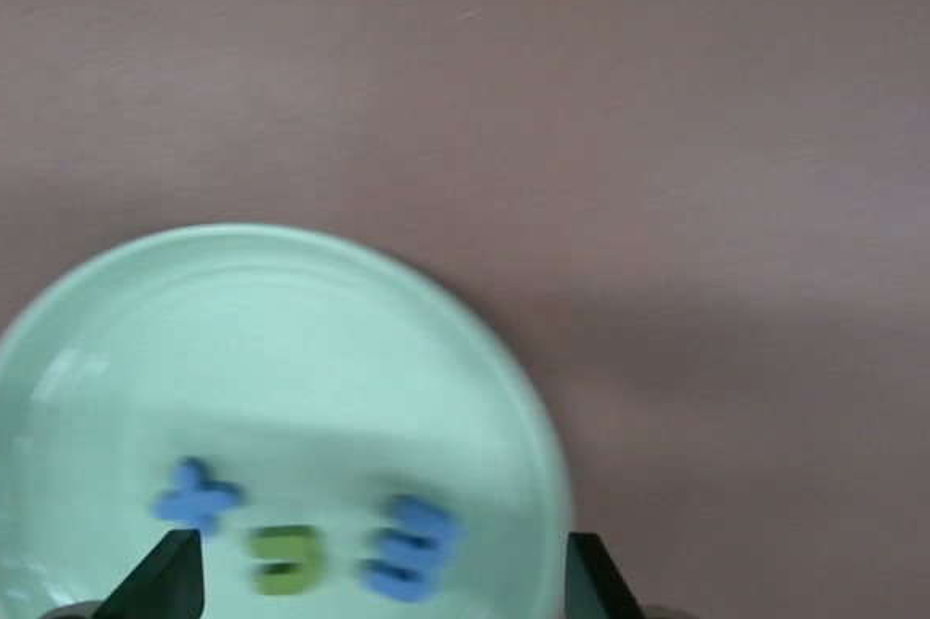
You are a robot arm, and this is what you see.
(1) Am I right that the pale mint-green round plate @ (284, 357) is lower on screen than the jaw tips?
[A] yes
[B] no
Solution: B
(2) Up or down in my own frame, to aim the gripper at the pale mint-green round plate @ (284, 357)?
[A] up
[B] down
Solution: A
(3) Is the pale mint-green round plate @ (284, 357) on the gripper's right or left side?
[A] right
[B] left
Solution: B
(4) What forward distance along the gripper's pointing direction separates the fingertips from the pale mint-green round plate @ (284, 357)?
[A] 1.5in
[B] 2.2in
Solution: B
